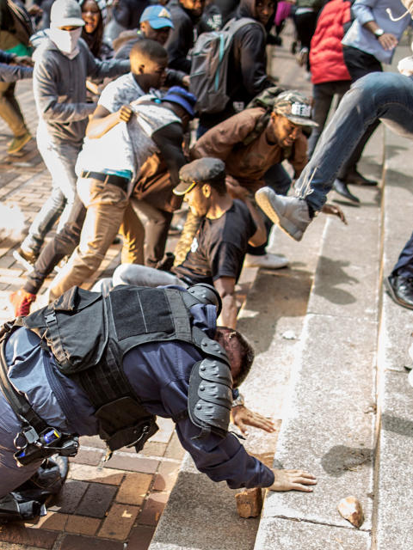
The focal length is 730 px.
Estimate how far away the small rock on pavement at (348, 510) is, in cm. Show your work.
Endpoints: (337, 503), (363, 523)
Actual size ≈ 13.7 cm
Size in pixels = sqrt((363 - 337)^2 + (523 - 503)^2) = 33 px
Depth = focal length * actual size / size in pixels = 730 * 13.7 / 33 = 303.1 cm
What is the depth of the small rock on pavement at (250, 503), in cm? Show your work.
Endpoints: (249, 489), (248, 518)
Actual size ≈ 13.7 cm
Size in pixels = sqrt((249 - 248)^2 + (518 - 489)^2) = 29 px
Depth = focal length * actual size / size in pixels = 730 * 13.7 / 29 = 344.9 cm
